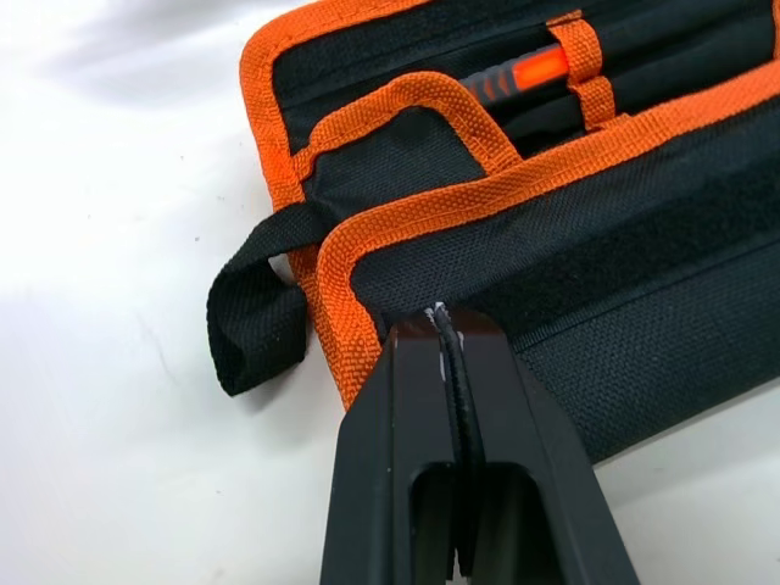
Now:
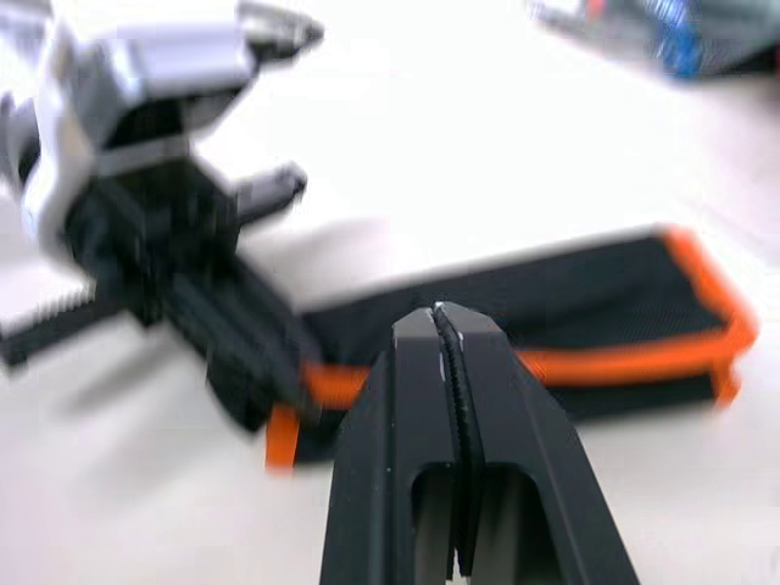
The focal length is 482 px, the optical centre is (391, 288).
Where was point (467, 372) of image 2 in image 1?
on the gripper
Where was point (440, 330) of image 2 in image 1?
on the gripper
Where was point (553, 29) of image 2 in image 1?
out of view
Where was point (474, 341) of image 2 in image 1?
on the gripper
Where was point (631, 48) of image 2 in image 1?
out of view
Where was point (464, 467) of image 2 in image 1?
on the gripper
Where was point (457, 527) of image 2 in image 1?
on the gripper
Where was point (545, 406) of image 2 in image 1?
on the gripper
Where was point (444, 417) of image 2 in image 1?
on the gripper
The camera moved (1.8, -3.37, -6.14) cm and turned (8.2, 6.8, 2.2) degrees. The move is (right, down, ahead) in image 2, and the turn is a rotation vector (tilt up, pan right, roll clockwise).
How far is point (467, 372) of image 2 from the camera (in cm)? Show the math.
Match in image 1: it moves with the camera, so can't triangulate
Depth ≈ 6.8 cm
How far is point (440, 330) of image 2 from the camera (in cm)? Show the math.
Match in image 1: it moves with the camera, so can't triangulate
Depth ≈ 8.0 cm
